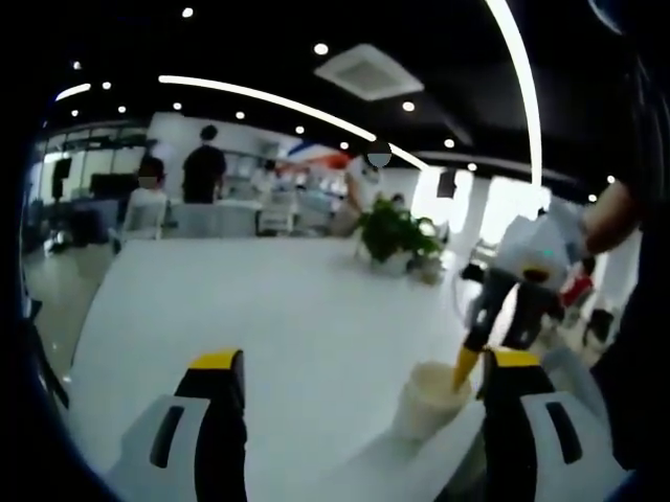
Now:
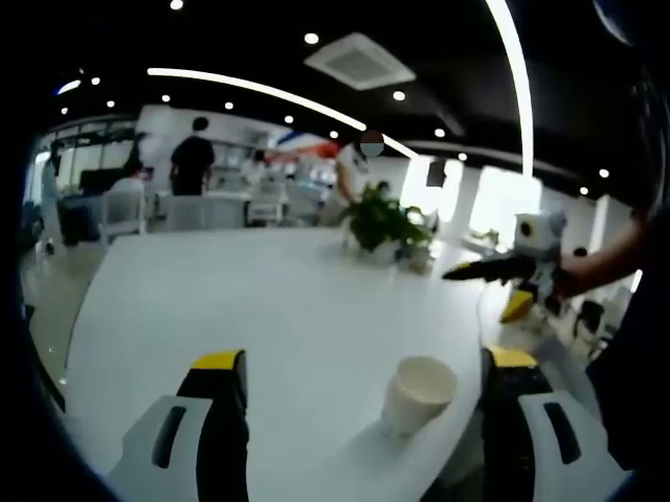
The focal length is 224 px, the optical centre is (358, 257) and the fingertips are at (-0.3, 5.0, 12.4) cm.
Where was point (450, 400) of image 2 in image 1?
[462, 405]
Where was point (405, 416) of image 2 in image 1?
[418, 423]
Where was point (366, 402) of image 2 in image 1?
[378, 409]
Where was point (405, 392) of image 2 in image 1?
[418, 398]
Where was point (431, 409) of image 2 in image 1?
[444, 415]
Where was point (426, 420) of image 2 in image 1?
[439, 426]
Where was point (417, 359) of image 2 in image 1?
[429, 365]
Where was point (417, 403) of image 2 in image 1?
[430, 409]
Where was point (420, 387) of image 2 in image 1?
[432, 392]
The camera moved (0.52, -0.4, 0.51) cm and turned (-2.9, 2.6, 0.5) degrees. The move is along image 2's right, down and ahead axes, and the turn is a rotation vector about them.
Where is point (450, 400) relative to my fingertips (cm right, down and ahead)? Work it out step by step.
Same point in image 1: (462, 405)
Lens distortion: too large to triangulate
Depth by eye ~ 17.4 cm
Right of the camera ~ 9.1 cm
Down from the camera ~ 14.1 cm
From the fingertips = (right, down, depth) - fingertips = (9.1, 14.1, 17.4) - (-0.3, 5.0, 12.4) = (9.4, 9.1, 5.0) cm
If I closed now, would that point be between the fingertips? no
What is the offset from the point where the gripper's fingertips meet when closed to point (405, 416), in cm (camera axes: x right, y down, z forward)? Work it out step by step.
Same point in image 1: (418, 423)
Lens distortion: too large to triangulate
Depth by eye ~ 18.1 cm
Right of the camera ~ 4.8 cm
Down from the camera ~ 16.2 cm
From the fingertips = (right, down, depth) - fingertips = (4.8, 16.2, 18.1) - (-0.3, 5.0, 12.4) = (5.1, 11.2, 5.7) cm
If I closed now, would that point be between the fingertips? no
